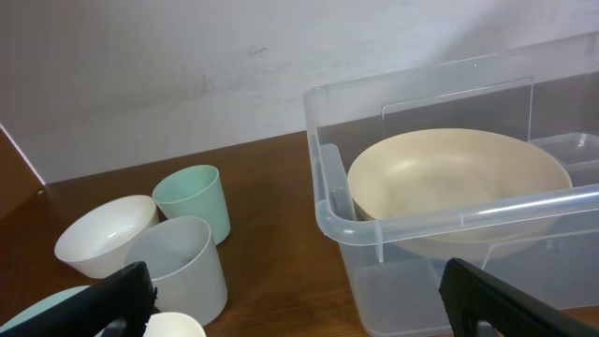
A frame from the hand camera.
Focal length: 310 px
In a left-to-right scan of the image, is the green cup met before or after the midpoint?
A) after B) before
B)
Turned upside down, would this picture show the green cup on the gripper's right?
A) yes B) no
A)
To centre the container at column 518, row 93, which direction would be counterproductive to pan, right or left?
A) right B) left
B)
